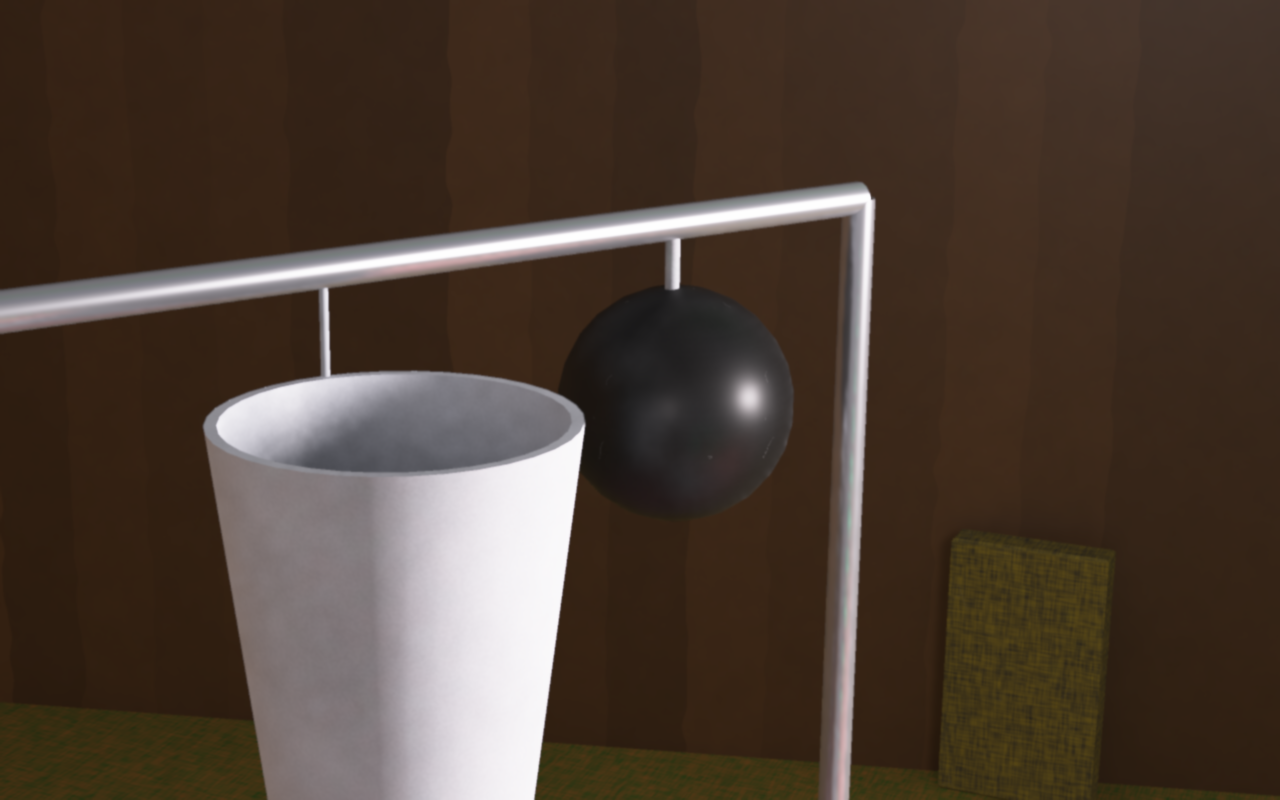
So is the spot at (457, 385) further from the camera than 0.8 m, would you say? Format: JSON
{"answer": false}
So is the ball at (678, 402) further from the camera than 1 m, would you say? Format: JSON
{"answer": false}
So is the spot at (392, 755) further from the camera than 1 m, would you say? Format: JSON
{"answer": false}
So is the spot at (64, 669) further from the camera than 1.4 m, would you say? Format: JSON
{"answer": true}
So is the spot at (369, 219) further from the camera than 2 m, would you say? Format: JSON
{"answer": true}
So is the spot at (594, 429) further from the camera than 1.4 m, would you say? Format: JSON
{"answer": false}
